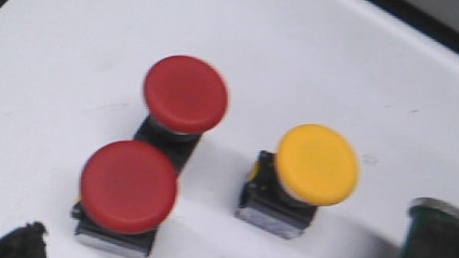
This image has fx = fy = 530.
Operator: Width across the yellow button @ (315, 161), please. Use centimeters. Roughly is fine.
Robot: The real-world width of the yellow button @ (315, 161) is close to 4 centimeters.
